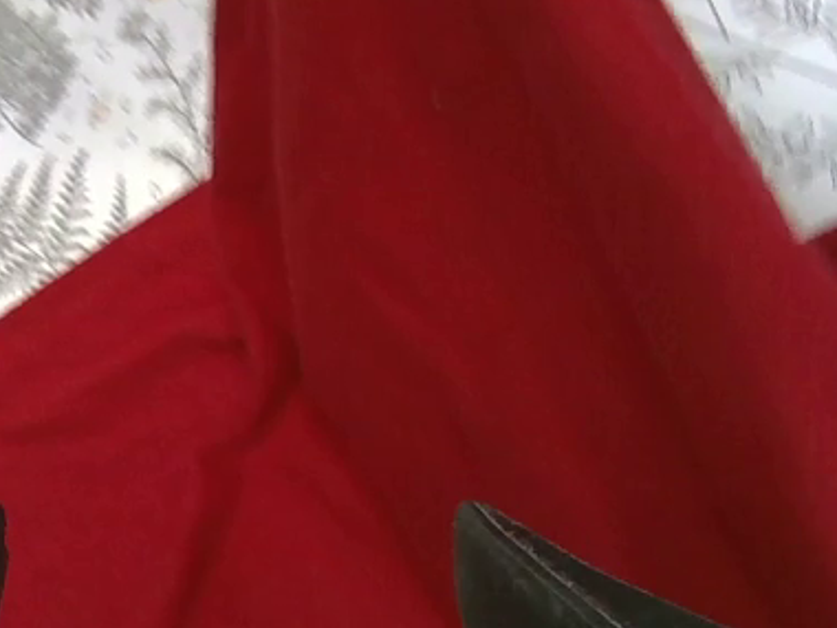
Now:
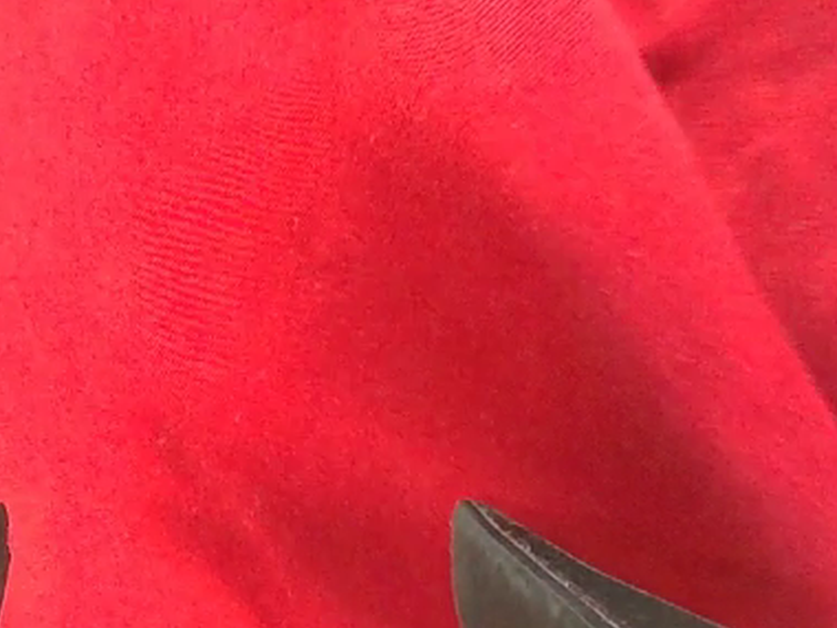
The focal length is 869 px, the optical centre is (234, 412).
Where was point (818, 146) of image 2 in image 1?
out of view
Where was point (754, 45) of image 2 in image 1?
out of view
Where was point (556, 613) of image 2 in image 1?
on the gripper
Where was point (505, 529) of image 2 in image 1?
on the gripper
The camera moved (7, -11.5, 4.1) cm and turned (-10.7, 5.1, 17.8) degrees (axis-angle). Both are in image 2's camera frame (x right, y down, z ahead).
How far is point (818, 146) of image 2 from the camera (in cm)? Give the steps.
In image 1: out of view, so can't triangulate
Depth ≈ 15.5 cm
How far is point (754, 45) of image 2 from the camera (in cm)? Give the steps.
In image 1: out of view, so can't triangulate
Depth ≈ 15.8 cm
